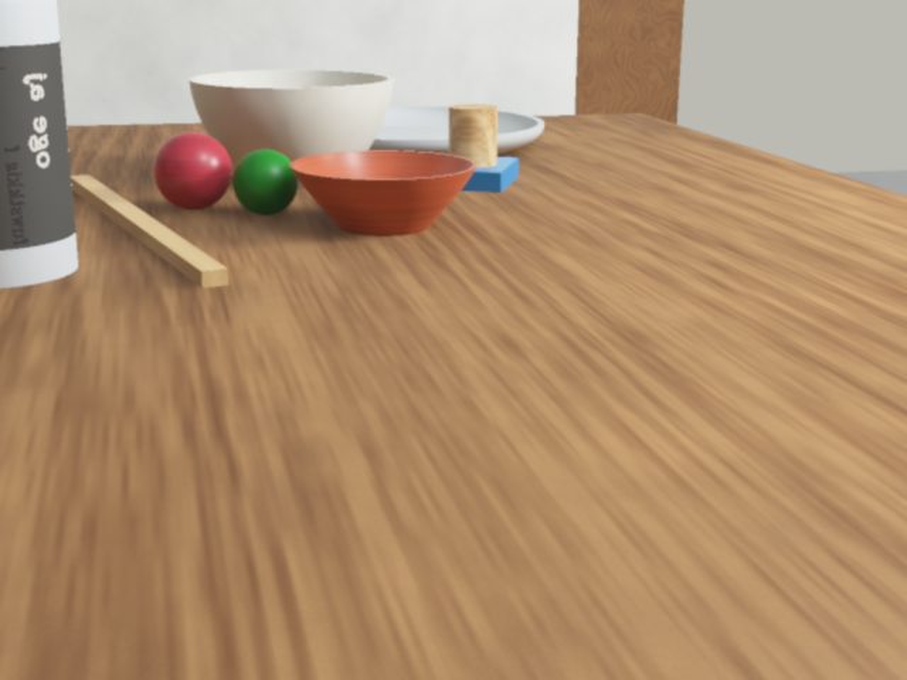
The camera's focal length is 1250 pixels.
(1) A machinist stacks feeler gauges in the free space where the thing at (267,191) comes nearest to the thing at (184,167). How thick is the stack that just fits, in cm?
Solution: 0.5
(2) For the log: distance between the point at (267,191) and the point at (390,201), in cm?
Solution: 8.1
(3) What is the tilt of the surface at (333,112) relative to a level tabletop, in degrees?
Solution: 75
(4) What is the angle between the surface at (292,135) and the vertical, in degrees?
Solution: 24
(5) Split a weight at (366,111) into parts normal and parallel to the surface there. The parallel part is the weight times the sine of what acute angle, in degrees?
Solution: 74
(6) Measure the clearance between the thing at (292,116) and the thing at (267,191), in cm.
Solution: 3.8
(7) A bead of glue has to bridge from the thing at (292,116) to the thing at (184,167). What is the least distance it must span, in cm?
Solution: 3.0
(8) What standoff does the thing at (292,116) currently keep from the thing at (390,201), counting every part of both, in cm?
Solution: 4.7
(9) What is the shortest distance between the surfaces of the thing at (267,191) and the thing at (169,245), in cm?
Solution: 4.7
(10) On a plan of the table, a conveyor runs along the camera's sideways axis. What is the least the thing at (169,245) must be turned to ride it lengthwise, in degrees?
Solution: 62
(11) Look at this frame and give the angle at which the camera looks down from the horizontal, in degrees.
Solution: 17
